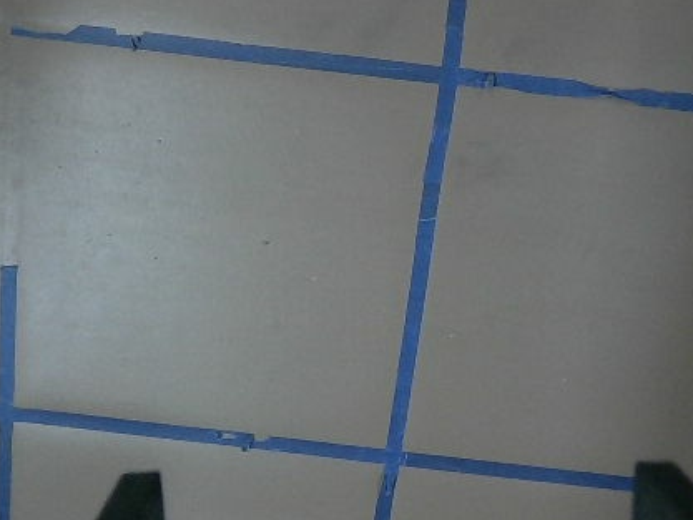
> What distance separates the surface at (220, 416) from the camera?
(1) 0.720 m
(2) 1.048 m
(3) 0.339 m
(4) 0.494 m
4
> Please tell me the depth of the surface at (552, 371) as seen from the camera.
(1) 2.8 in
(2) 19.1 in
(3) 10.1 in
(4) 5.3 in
2
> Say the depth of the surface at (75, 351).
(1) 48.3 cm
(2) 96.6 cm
1
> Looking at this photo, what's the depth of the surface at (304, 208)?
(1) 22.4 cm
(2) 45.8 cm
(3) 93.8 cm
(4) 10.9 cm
2
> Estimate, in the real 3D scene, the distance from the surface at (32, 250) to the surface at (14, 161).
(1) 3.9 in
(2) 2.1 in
2
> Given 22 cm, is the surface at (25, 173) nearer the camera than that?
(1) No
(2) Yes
1
